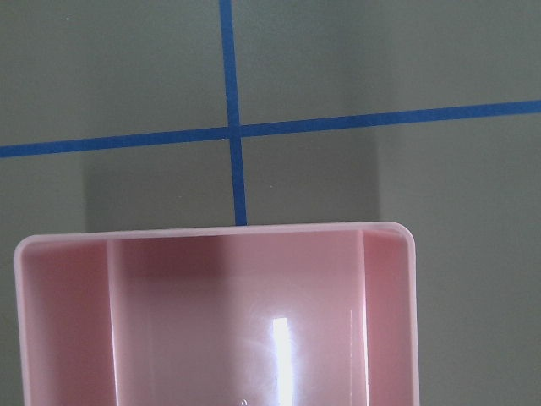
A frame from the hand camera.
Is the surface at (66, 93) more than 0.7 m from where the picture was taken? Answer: no
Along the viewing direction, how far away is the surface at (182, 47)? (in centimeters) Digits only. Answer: 33.7
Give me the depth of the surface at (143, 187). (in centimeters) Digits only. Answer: 34.4
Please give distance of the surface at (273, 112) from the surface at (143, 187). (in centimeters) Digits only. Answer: 13.1
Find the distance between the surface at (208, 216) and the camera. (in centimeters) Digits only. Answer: 34.3
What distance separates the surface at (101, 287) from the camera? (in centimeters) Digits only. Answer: 33.3
